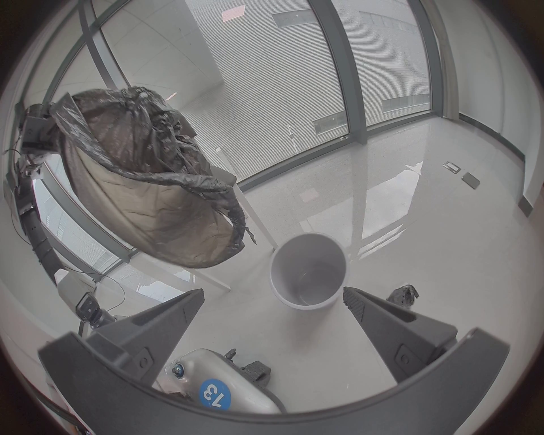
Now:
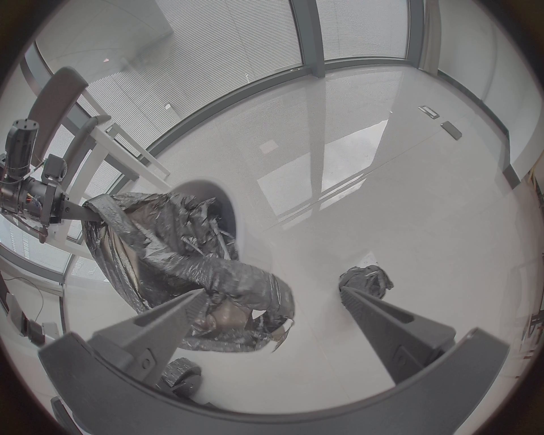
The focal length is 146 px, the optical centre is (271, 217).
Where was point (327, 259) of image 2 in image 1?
[377, 287]
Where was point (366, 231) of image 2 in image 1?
[403, 269]
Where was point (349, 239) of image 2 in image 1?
[392, 274]
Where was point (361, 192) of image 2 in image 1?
[399, 242]
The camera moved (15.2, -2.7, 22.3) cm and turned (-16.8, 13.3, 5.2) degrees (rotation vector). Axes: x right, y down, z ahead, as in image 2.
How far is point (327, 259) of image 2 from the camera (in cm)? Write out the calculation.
Same point in image 1: (377, 287)
Lens distortion: too large to triangulate
Depth by eye: about 35.1 cm
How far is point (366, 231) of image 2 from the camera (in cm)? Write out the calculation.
Same point in image 1: (403, 269)
Lens distortion: too large to triangulate
Depth by eye: about 35.1 cm
